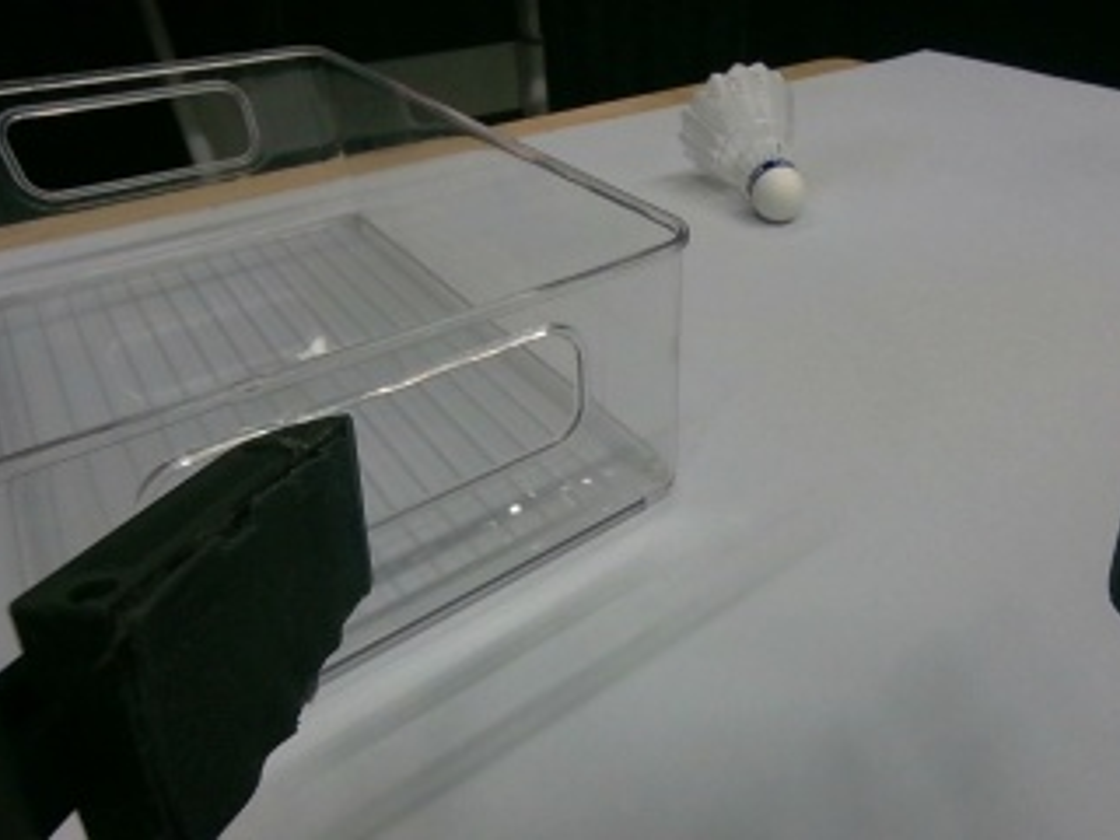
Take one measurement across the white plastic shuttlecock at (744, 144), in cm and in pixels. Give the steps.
Actual size ≈ 5.5 cm
Endpoints: (686, 154), (790, 138)
Size in pixels = √((790 − 686)² + (154 − 138)²) = 105 px
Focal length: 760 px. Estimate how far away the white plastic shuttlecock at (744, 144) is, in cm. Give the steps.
Distance from the camera = focal length × actual size ÷ size in pixels = 760 × 5.5 ÷ 105 = 39.8 cm
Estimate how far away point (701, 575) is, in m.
0.20
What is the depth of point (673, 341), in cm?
18.4
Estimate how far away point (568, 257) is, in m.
0.22
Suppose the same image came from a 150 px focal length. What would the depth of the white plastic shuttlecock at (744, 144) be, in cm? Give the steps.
Distance from the camera = focal length × actual size ÷ size in pixels = 150 × 5.5 ÷ 105 = 7.9 cm
